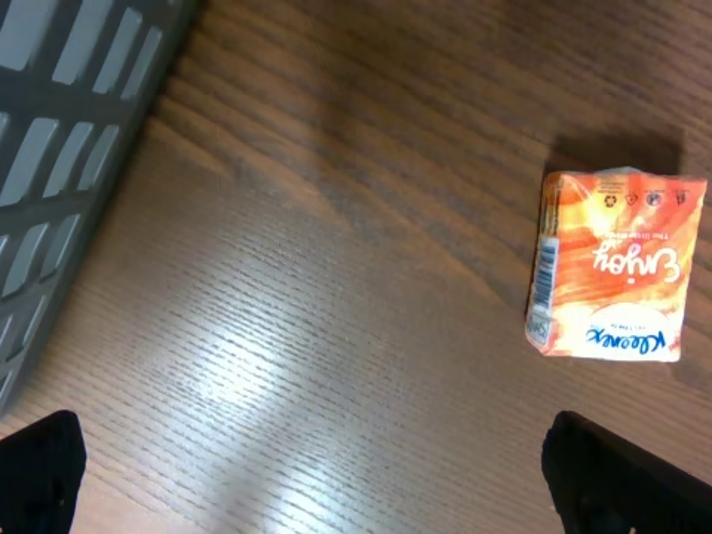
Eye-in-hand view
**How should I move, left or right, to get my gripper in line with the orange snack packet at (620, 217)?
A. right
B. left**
A

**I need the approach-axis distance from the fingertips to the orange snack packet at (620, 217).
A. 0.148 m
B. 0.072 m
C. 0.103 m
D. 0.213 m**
C

